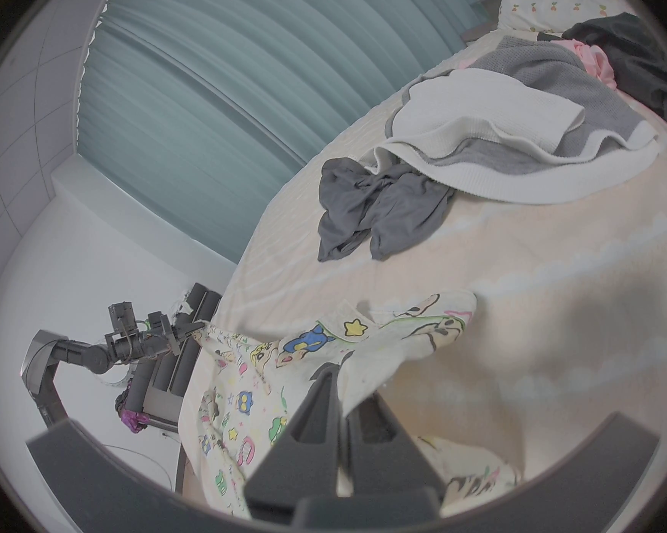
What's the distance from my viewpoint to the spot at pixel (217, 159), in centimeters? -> 130.2 centimeters.
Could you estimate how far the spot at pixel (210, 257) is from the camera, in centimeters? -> 214.7 centimeters.
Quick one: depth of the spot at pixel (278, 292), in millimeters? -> 415 millimeters.
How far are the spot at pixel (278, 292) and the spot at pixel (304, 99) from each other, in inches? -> 47.9 inches.
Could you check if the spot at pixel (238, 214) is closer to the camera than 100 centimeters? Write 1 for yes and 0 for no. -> 0
